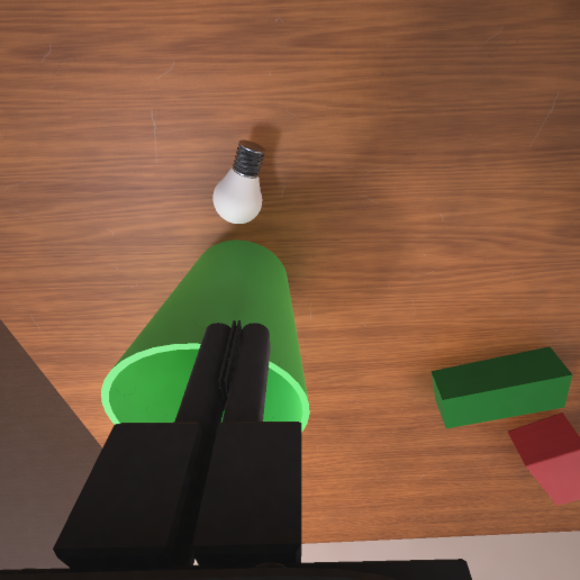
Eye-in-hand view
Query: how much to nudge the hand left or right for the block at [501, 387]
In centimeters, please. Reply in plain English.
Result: I need to move sideways to line up with the block at [501, 387], and the move is 17.7cm right.
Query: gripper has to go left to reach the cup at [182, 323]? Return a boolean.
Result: True
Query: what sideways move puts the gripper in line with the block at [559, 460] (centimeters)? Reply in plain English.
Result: The side-to-side move that centers the gripper on the block at [559, 460] is 26.4cm right.
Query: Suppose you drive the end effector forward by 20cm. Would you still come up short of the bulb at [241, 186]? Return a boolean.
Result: False
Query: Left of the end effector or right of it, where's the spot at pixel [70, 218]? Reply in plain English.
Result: Compared with the jaws, the spot at pixel [70, 218] is off to the left.
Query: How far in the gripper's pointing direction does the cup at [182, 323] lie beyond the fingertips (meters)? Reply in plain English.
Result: Measured along the approach axis, the fingertips are short of the cup at [182, 323] by 0.016m.
